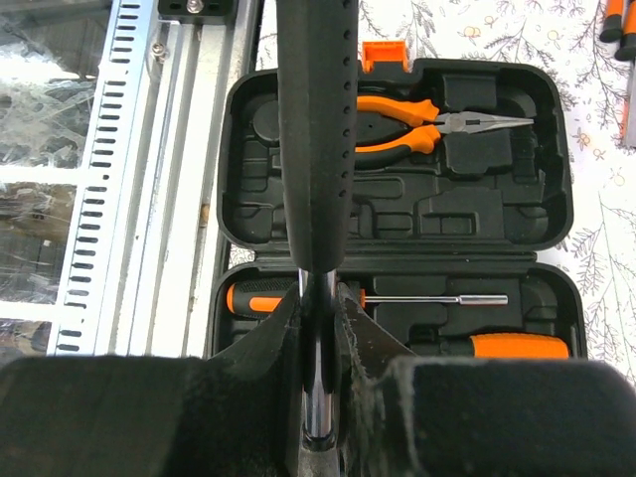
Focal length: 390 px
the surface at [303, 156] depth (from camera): 7.8 cm.
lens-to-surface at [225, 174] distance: 28.8 cm.
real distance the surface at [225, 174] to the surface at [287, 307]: 19.7 cm.
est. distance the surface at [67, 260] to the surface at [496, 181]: 35.2 cm.
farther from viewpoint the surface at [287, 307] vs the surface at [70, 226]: The surface at [70, 226].
